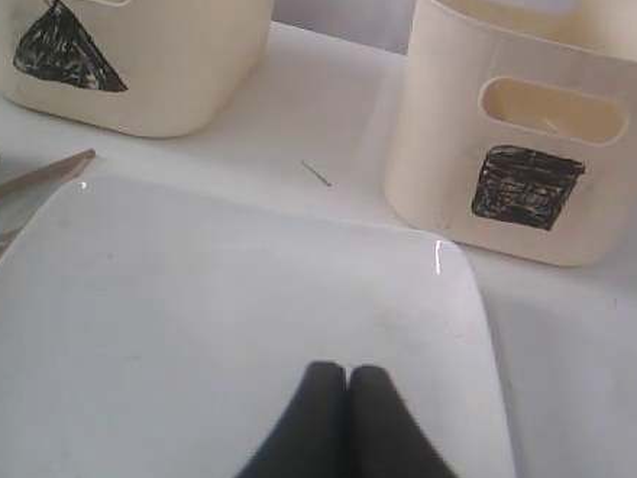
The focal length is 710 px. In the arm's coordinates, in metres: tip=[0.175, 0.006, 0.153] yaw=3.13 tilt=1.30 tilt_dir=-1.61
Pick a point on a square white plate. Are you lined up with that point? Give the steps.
Square white plate: at (177, 368)
Spot straight below the gripper: below the image
Offset right in the image ~ -0.047 m
Offset up in the image ~ 0.109 m
Image right, in the arm's axes = (cos(yaw), sin(yaw)) = (cos(3.13), sin(3.13)) = (-1.000, 0.012)
Image up, in the arm's axes = (-sin(yaw), cos(yaw)) = (-0.012, -1.000)
Move = offset right * image right + offset up * image up = -0.047 * (-1.000, 0.012) + 0.109 * (-0.012, -1.000) = (0.046, -0.110) m
Goal = tip + move = (0.175, 0.006) + (0.046, -0.110) = (0.221, -0.104) m
Length of the move = sqrt(0.046**2 + (-0.110)**2) = 0.119 m
Lined up (within 0.02 m)? 0.119 >= 0.02, so no
